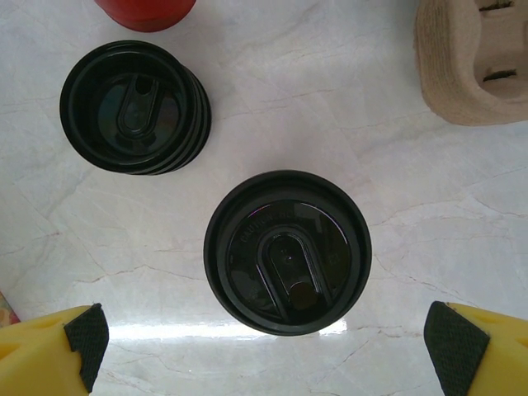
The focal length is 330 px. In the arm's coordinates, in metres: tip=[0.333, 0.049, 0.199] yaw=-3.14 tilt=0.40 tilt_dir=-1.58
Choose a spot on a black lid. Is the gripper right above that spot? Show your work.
Black lid: at (289, 249)
Spot straight below the gripper: (264, 261)
Error right in the image ≈ 0.013 m
Error up in the image ≈ 0.005 m
Image right, in the arm's axes = (cos(yaw), sin(yaw)) = (cos(-3.14), sin(-3.14)) = (-1.000, -0.002)
Image up, in the arm's axes = (-sin(yaw), cos(yaw)) = (0.002, -1.000)
Move = error right * image right + error up * image up = 0.013 * (-1.000, -0.002) + 0.005 * (0.002, -1.000) = (-0.013, -0.005) m
Goal = tip + move = (0.333, 0.049) + (-0.013, -0.005) = (0.320, 0.044) m
Distance to move = sqrt((-0.013)^2 + (-0.005)^2) = 0.014 m
Lined up (within 0.02 m)? 0.014 < 0.02, so yes
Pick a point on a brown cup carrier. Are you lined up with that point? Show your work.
Brown cup carrier: at (470, 41)
Spot straight below the gripper: (264, 261)
Error right in the image ≈ 0.118 m
Error up in the image ≈ 0.116 m
Image right, in the arm's axes = (cos(yaw), sin(yaw)) = (cos(-3.14), sin(-3.14)) = (-1.000, -0.002)
Image up, in the arm's axes = (-sin(yaw), cos(yaw)) = (0.002, -1.000)
Move = error right * image right + error up * image up = 0.118 * (-1.000, -0.002) + 0.116 * (0.002, -1.000) = (-0.118, -0.116) m
Goal = tip + move = (0.333, 0.049) + (-0.118, -0.116) = (0.215, -0.067) m
Distance to move = sqrt((-0.118)^2 + (-0.116)^2) = 0.165 m
Lined up (within 0.02 m)? 0.165 >= 0.02, so no
